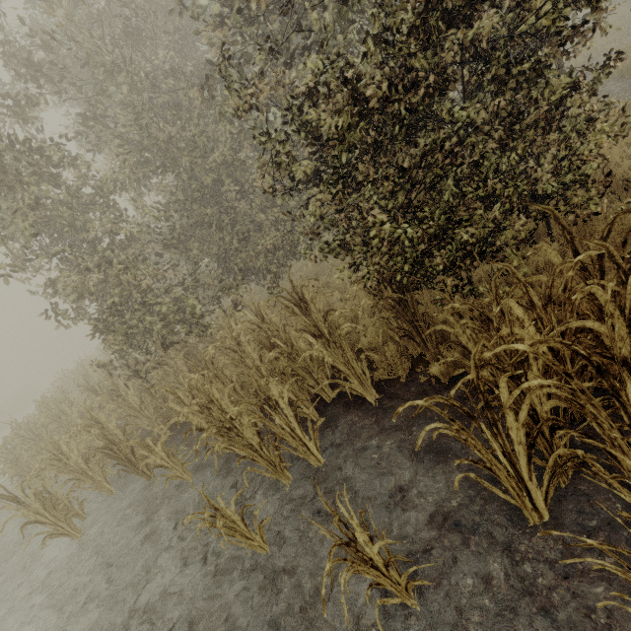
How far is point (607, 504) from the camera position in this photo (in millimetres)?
2307

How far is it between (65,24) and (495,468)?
12.6 m

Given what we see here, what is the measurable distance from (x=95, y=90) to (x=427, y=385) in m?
8.57

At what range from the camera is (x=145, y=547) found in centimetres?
484

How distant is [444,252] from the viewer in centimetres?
327

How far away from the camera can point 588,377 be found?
267 centimetres

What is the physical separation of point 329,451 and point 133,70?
8.72 metres

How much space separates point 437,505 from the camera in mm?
2959

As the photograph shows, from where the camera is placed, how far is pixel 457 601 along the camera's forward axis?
236cm

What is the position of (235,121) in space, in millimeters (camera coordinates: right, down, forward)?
(-2231, -5378, 8758)

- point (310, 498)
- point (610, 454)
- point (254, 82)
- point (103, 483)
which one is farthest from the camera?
point (103, 483)

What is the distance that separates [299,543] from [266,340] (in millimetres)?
2962

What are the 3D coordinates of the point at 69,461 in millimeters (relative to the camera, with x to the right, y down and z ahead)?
(-4977, 2962, 6383)

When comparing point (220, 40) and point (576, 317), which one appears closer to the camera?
point (576, 317)

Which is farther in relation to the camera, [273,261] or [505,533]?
[273,261]

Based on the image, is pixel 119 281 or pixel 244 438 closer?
pixel 244 438

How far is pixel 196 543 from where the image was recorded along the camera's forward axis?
4.31m

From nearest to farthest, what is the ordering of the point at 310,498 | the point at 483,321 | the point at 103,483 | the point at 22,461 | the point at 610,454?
the point at 610,454 < the point at 483,321 < the point at 310,498 < the point at 103,483 < the point at 22,461

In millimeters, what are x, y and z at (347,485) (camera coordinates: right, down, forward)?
(374, 1984, 3680)

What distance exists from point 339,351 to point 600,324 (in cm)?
267

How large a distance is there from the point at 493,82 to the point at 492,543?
451cm

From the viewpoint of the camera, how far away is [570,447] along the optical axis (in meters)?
2.71

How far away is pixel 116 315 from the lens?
641cm
